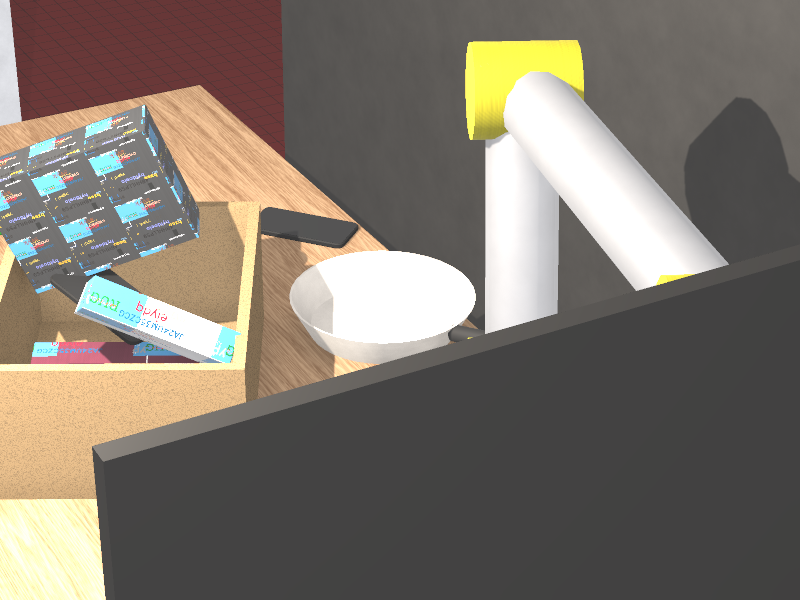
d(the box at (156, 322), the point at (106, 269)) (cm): 23
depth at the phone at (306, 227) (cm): 268
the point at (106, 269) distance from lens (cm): 230
